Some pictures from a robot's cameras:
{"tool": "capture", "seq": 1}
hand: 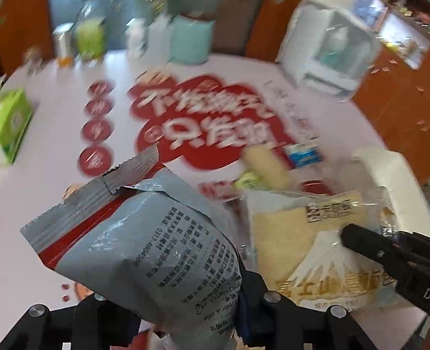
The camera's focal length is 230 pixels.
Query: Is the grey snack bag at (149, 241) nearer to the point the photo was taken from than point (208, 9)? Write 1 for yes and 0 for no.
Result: 1
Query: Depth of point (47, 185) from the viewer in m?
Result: 0.250 m
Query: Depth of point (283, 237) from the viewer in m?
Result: 0.164 m
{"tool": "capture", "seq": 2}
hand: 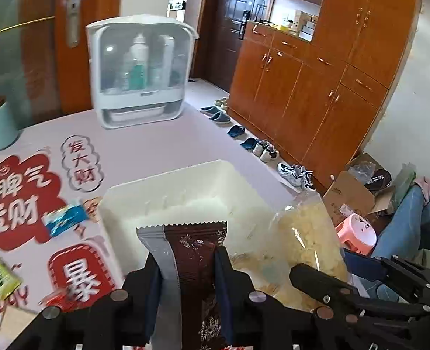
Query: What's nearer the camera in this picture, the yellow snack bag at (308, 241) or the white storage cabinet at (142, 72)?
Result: The yellow snack bag
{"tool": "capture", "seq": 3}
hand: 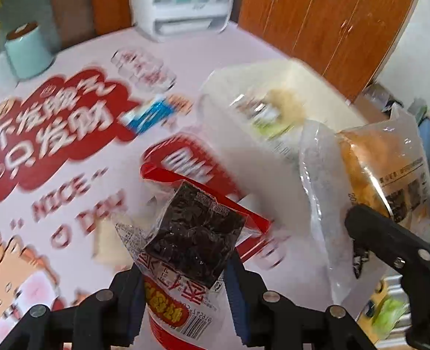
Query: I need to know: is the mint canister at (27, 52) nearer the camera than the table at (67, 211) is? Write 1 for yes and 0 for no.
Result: 0
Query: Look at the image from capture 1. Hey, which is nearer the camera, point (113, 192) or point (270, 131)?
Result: Point (113, 192)
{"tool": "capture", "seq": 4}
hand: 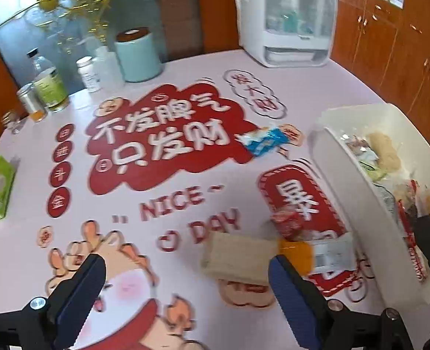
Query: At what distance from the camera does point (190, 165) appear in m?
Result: 0.358 m
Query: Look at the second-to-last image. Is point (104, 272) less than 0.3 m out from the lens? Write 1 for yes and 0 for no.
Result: 1
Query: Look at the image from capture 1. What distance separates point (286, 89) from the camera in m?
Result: 0.596 m
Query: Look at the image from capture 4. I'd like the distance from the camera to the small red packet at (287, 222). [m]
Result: 0.264 m
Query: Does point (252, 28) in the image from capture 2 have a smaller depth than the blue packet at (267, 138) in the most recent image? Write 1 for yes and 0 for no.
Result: 0
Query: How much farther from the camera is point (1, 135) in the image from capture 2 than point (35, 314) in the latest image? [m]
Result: 0.340 m
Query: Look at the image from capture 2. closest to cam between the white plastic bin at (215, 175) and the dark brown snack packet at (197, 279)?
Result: The dark brown snack packet
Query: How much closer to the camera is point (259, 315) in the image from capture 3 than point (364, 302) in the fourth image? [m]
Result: 0.154 m
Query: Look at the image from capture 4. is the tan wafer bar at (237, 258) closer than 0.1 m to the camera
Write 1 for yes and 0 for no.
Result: 0
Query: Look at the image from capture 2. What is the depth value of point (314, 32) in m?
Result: 1.352 m
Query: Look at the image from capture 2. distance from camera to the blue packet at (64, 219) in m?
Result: 0.313 m
